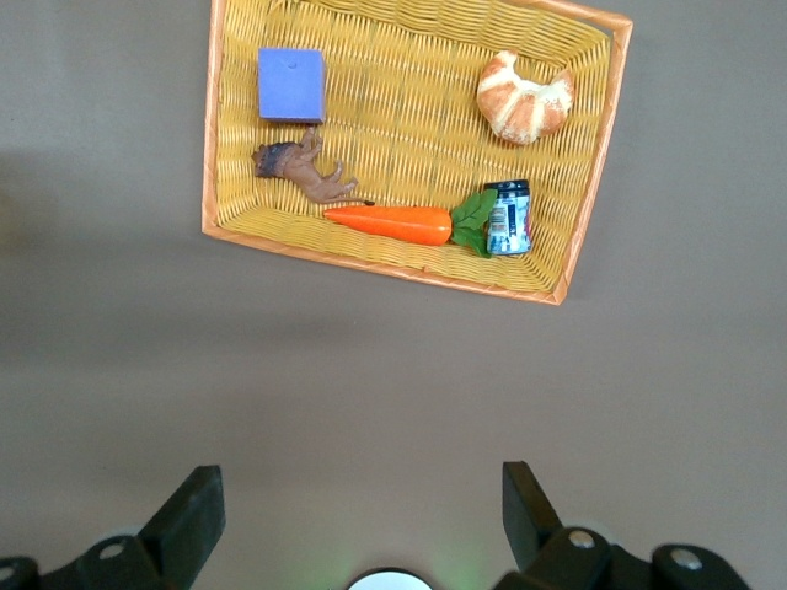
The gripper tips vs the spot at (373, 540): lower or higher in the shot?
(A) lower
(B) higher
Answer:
(B) higher
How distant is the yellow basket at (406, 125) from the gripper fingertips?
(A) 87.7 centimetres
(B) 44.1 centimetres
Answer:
(B) 44.1 centimetres
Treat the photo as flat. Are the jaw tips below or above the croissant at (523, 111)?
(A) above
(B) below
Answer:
(B) below
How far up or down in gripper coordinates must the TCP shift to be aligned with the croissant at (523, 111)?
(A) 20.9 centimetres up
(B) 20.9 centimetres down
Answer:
(A) 20.9 centimetres up
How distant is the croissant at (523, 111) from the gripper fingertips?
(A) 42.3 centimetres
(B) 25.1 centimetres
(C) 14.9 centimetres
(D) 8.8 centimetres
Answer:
(A) 42.3 centimetres
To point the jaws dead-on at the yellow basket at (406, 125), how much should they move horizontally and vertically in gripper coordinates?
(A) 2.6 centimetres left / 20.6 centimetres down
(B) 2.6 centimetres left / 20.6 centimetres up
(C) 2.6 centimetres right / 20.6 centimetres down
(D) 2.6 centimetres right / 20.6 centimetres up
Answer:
(D) 2.6 centimetres right / 20.6 centimetres up
